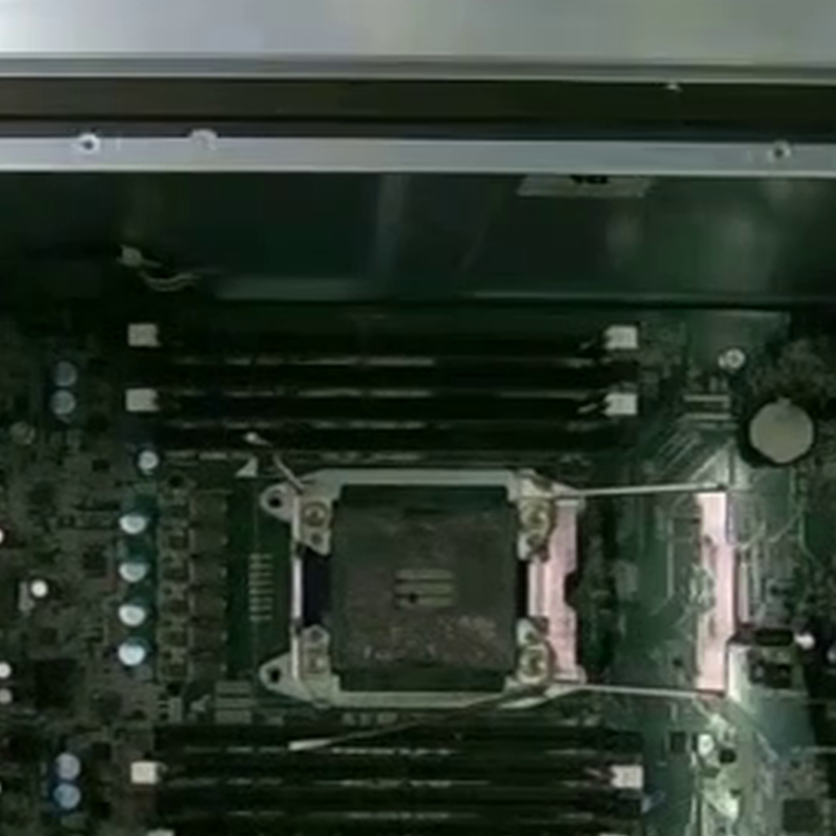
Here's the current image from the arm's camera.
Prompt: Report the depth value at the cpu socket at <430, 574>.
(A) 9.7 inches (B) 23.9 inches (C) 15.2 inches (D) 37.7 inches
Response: C

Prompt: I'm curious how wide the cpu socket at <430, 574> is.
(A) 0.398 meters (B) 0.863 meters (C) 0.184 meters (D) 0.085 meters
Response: D

